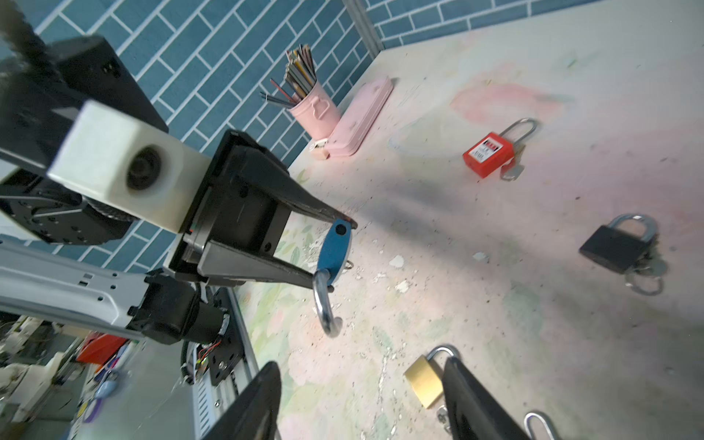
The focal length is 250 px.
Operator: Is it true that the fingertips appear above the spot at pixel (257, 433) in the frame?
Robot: Yes.
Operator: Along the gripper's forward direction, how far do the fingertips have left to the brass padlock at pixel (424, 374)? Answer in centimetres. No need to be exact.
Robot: 9 centimetres along the approach axis.
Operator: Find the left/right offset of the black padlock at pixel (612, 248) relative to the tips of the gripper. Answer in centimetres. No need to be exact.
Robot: Estimate: 21 centimetres right.
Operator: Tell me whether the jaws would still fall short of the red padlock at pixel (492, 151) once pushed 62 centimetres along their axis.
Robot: No
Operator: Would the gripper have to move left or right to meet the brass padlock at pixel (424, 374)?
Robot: Right, I think.
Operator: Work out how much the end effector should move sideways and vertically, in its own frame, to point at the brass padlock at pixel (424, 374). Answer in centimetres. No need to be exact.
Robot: It's 7 centimetres right and 14 centimetres down.
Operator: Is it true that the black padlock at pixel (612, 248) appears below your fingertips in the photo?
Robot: No.
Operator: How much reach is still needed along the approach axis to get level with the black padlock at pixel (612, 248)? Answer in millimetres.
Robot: Close to 114 millimetres.
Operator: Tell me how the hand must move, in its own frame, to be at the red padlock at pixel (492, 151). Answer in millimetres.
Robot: Shift 171 millimetres right, 30 millimetres up and 253 millimetres forward.
